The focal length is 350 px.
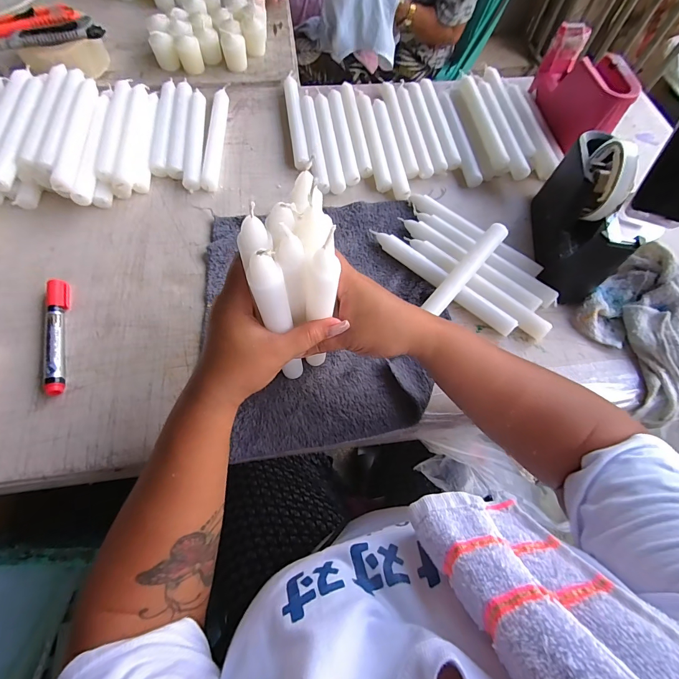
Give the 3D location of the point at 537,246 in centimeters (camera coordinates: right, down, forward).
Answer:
(26.3, -12.3, 47.1)

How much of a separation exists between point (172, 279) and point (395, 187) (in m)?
0.325

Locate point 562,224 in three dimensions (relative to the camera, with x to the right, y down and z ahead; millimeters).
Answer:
(272, -140, 431)

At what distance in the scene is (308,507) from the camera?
0.478 meters

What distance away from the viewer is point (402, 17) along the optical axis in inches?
33.22

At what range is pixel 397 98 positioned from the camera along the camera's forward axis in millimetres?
574

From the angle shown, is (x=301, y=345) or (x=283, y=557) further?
(x=283, y=557)

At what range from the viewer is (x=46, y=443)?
34.6 cm

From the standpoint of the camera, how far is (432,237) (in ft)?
1.496

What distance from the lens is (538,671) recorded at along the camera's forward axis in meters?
0.149

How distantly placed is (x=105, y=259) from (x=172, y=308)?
0.116m

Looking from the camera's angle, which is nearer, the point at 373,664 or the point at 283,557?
the point at 373,664

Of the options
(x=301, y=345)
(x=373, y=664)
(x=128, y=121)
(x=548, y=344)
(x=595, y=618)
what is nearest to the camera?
(x=595, y=618)

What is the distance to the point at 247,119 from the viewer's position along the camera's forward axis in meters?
0.563

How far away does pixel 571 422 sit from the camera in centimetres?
27.8

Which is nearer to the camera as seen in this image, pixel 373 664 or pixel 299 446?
pixel 373 664

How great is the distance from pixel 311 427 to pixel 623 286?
0.409m

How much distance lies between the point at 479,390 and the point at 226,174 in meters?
0.450

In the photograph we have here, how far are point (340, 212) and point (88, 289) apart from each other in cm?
32.6

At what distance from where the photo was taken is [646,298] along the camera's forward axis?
1.373ft

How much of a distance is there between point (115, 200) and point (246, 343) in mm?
375

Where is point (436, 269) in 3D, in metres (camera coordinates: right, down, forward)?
(0.119, -0.085, 0.432)

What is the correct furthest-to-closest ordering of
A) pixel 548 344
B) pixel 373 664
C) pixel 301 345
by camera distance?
pixel 548 344, pixel 301 345, pixel 373 664
